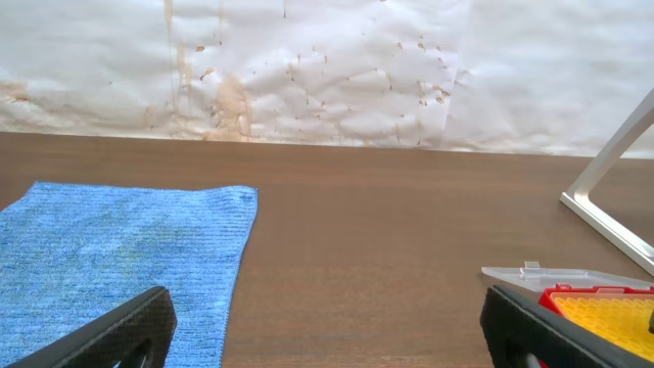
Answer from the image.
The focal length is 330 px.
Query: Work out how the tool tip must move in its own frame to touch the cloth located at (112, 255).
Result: 22.9 centimetres to the left; 14.4 centimetres down; 18.9 centimetres forward
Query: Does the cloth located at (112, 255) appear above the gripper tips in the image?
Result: yes
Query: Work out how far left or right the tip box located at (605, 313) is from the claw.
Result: 20.7 centimetres to the right
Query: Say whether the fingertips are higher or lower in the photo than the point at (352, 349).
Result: higher
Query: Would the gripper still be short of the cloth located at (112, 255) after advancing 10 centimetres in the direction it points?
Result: yes
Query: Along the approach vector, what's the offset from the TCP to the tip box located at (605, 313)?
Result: about 12.1 centimetres
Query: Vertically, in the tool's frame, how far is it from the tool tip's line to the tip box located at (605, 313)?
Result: 12.2 centimetres down
